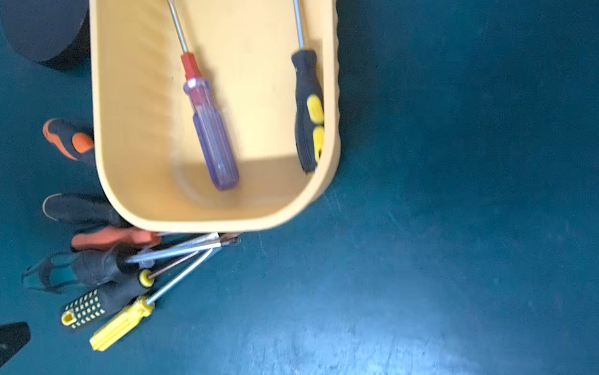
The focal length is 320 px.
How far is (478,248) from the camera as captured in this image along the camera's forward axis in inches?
8.36

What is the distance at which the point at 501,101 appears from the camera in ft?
0.708

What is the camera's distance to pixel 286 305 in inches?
9.73

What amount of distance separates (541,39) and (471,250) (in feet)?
0.426

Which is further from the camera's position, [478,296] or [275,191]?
[275,191]

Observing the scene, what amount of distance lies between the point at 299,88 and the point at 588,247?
202mm

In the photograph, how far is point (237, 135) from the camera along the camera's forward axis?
26.5 cm

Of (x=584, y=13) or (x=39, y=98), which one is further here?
(x=39, y=98)

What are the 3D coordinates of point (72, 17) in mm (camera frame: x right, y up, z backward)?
(-210, 145, -310)

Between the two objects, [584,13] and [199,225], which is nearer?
[199,225]

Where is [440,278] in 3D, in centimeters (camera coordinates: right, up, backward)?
(9.5, -5.8, -21.7)

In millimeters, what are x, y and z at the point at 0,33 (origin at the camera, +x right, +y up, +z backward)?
(-331, 157, -368)

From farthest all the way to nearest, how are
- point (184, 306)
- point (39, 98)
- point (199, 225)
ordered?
point (39, 98) → point (184, 306) → point (199, 225)

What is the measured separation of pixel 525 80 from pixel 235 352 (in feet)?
0.902

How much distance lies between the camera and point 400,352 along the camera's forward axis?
0.220 m

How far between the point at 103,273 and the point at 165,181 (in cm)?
8.4

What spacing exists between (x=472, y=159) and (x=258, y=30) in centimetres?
18.2

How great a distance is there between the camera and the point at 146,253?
267 millimetres

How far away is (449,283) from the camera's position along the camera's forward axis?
215 mm

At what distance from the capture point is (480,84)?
220 millimetres

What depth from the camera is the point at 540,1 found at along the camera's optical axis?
0.704 ft

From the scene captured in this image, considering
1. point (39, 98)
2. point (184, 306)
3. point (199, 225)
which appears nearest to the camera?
point (199, 225)

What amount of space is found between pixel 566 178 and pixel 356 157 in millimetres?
129
